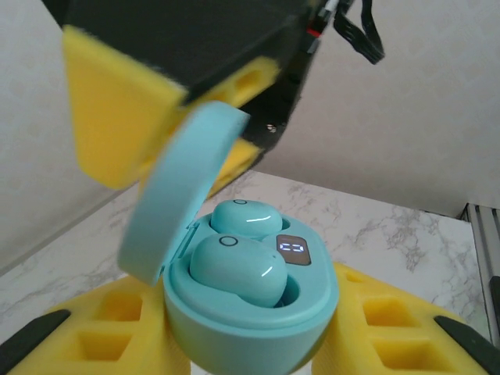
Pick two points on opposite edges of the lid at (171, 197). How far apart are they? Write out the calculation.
Actual size ≈ 3.5 cm
Opposite edges: (130, 273), (223, 103)
Size in the image = sqrt((223 - 130)^2 + (273 - 103)^2) = 194 px
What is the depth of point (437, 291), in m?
0.461
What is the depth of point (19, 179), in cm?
52.4
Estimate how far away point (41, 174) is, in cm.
55.6
